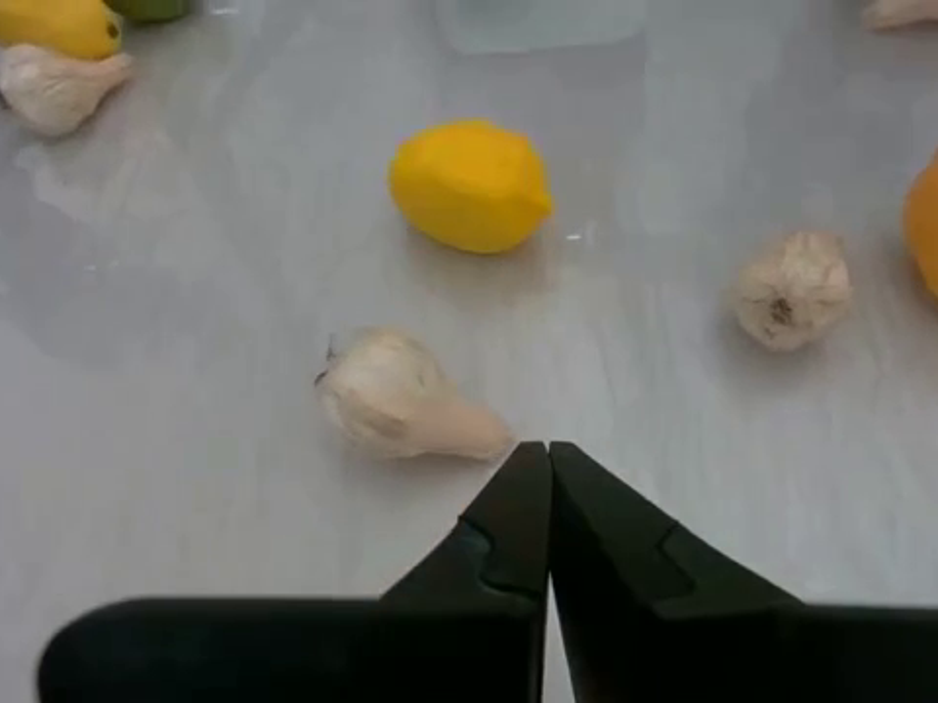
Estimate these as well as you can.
Listing them left to right as the camera sees them, which should I name first, the lemon near (469, 192) or the garlic bulb near (55, 86)?

the garlic bulb

Suppose a caption reads 'the garlic bulb near (55, 86) appears on the right side of the lemon near (469, 192)'. Is the caption in error?

yes

